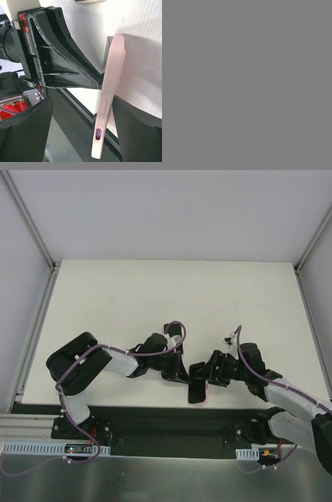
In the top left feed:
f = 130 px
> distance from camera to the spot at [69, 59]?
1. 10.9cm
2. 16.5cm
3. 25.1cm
2
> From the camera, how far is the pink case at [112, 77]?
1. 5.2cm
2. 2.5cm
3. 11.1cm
3
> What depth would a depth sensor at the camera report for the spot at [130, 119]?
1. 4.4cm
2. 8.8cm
2
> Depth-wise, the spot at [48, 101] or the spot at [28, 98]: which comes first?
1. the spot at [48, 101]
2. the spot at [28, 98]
1
